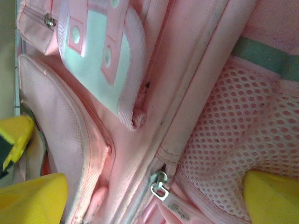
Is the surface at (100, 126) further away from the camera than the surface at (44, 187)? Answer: yes
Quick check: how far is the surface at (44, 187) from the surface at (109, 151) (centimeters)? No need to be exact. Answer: 7 cm
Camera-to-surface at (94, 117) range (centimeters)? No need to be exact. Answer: Approximately 15 cm.
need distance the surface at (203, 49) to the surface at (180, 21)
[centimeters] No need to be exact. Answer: My estimate is 2 cm.
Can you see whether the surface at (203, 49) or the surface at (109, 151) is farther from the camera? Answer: That's the surface at (109, 151).
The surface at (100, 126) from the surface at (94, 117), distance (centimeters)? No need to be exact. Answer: Roughly 1 cm in a straight line.
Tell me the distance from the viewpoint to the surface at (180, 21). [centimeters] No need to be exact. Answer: About 9 cm from the camera.
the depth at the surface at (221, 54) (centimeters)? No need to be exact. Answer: Roughly 8 cm from the viewpoint.
